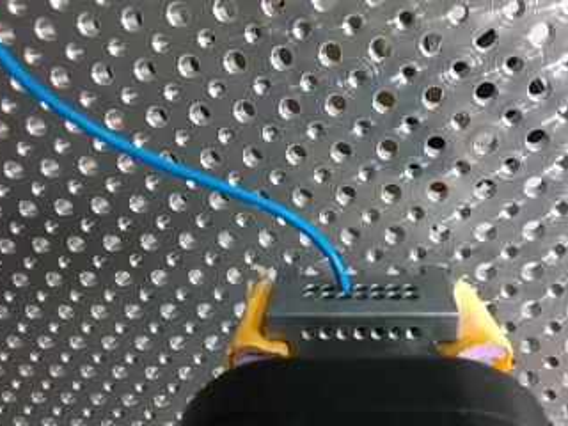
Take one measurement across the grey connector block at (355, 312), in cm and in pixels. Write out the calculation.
Actual size ~ 4.0 cm
Opposite edges: (266, 313), (456, 311)
Size in the image = sqrt((456 - 266)**2 + (313 - 311)**2) = 190 px
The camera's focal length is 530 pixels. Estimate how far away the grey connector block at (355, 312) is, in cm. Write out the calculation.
Depth = focal length * actual size / size in the image = 530 * 4.0 / 190 = 11.2 cm
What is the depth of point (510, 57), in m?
0.205
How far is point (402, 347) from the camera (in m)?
0.114
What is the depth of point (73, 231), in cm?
26.8
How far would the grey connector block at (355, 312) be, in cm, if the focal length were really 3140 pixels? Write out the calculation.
Depth = focal length * actual size / size in the image = 3140 * 4.0 / 190 = 66.1 cm
